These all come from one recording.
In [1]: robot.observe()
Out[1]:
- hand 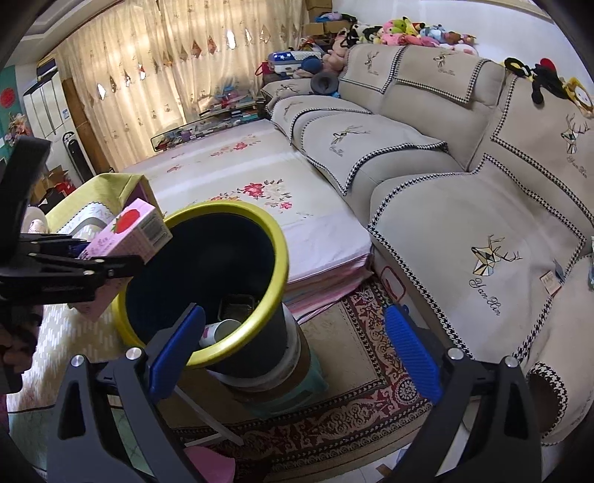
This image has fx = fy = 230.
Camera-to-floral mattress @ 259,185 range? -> 1205 mm
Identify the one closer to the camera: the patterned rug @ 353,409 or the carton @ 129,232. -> the carton
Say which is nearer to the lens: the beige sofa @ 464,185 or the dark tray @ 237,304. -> the dark tray
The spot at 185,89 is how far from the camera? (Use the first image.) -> 1991 mm
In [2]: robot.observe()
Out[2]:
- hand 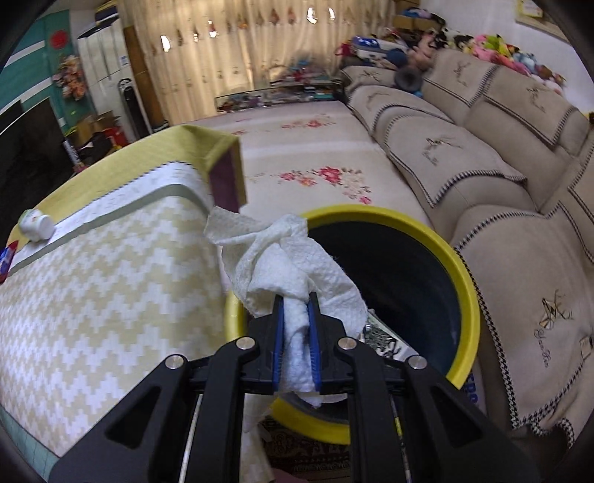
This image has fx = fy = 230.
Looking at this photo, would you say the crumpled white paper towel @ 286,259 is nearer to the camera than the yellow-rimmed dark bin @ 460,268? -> yes
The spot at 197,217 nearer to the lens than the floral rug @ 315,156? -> yes
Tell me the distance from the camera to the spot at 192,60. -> 1729 mm
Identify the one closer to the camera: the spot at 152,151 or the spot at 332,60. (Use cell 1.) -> the spot at 332,60
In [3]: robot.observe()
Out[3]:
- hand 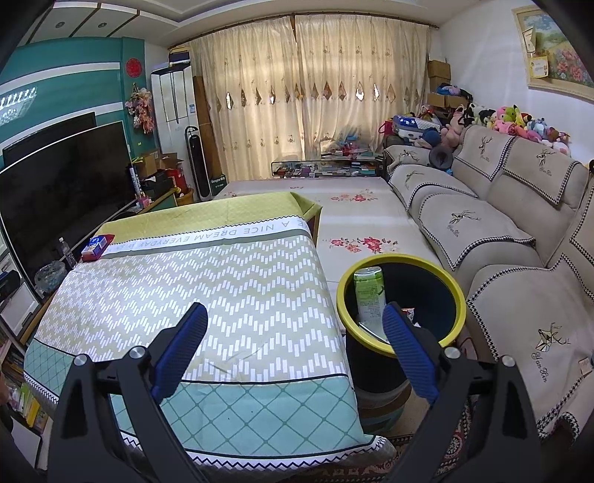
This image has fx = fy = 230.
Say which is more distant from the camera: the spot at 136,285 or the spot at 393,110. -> the spot at 393,110
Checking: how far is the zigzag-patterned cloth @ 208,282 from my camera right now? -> 339 mm
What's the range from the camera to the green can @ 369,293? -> 364 mm
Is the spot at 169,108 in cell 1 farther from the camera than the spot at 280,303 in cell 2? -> yes
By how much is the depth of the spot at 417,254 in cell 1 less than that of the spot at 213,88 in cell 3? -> 1766 mm
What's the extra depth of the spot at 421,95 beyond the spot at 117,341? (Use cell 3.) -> 1798 mm
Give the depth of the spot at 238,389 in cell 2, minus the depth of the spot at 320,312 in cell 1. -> -820 mm
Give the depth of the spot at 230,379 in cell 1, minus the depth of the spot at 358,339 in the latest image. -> 71 mm
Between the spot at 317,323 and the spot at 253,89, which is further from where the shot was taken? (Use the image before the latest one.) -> the spot at 253,89
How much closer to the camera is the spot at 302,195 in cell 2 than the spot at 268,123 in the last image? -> 1609 mm
